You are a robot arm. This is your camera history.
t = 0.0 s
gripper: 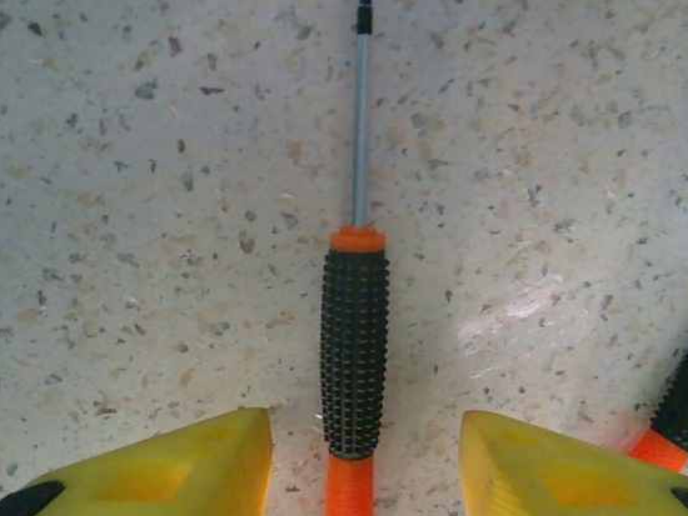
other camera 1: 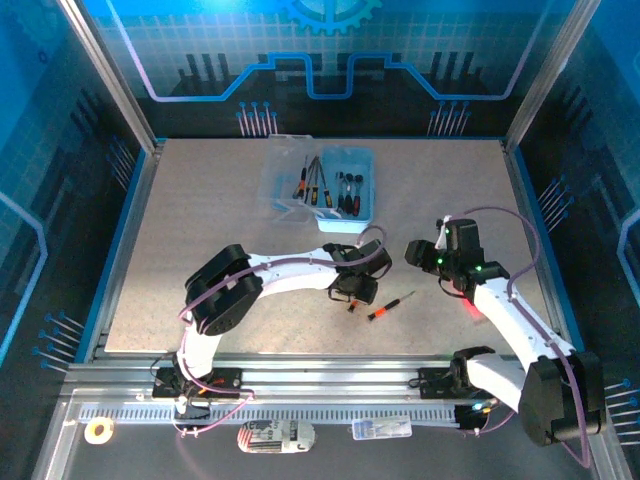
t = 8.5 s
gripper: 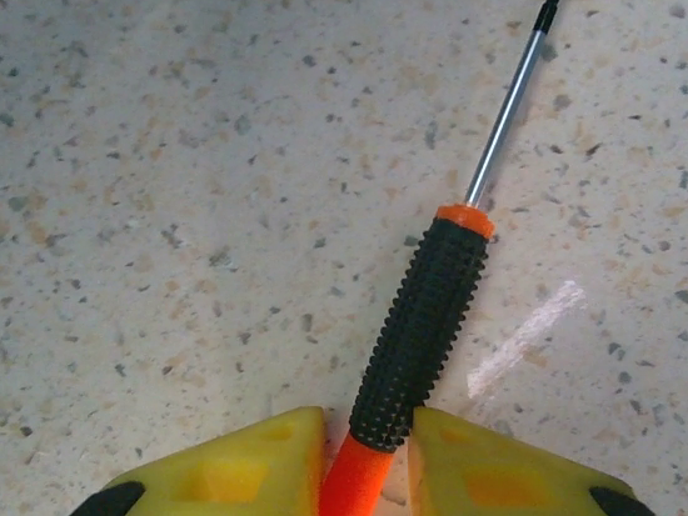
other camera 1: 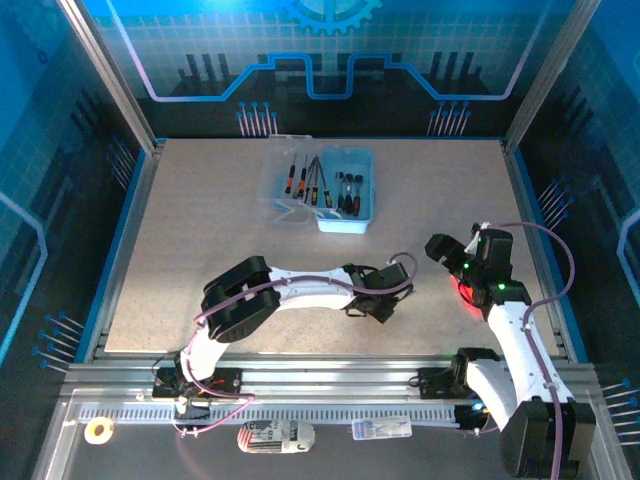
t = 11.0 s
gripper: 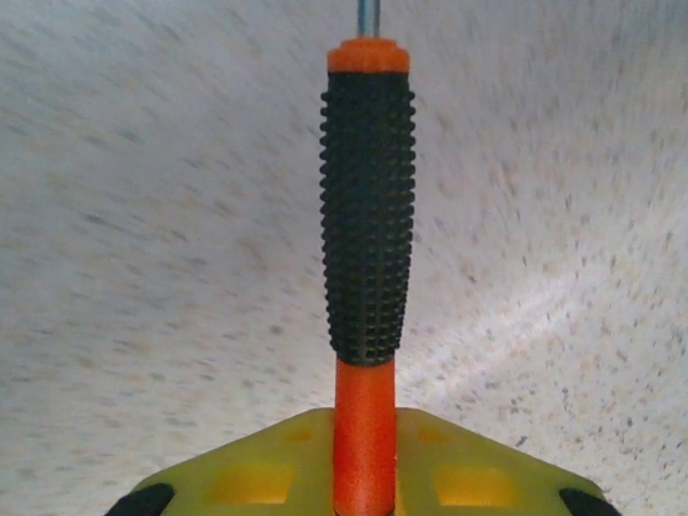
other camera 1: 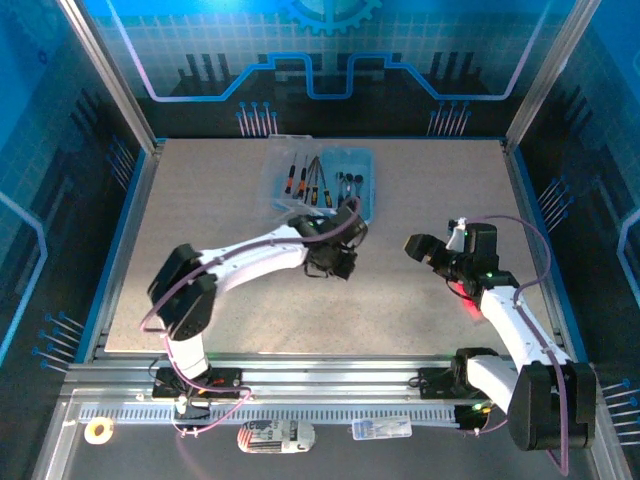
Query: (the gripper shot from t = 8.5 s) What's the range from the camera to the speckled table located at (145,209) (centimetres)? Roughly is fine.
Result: Estimated at 9 cm.
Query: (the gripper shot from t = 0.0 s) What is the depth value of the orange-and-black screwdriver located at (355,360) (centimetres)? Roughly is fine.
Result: Roughly 9 cm from the viewpoint.
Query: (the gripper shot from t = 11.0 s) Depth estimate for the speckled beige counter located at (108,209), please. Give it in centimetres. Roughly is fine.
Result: Maybe 17 cm.
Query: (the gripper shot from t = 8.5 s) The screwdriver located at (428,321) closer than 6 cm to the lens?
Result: no
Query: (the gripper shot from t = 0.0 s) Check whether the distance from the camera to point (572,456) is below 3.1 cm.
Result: no
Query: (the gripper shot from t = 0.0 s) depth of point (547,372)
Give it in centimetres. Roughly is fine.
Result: Depth: 11 cm.
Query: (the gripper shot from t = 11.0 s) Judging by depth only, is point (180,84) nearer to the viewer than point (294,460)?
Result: no
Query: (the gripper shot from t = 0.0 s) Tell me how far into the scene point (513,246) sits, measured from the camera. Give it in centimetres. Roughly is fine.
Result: Estimated at 10 cm.
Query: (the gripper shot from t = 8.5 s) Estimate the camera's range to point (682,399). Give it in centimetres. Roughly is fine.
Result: Roughly 10 cm.
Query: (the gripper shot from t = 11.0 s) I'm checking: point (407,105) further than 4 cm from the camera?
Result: yes
